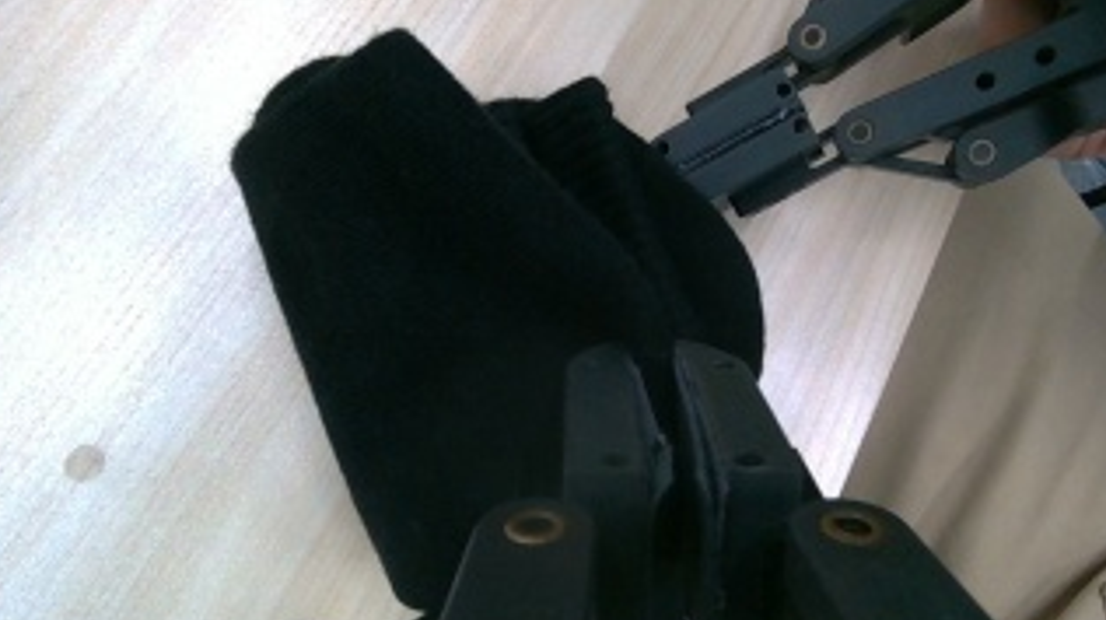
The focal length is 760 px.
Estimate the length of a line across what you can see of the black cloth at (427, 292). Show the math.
True span ≈ 7.3 cm
Edges: (309, 379), (634, 141)
Apparent span = √((634 − 309)² + (379 − 141)²) = 403 px
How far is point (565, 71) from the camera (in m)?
0.177
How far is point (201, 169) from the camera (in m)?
0.147
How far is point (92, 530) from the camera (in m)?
0.135
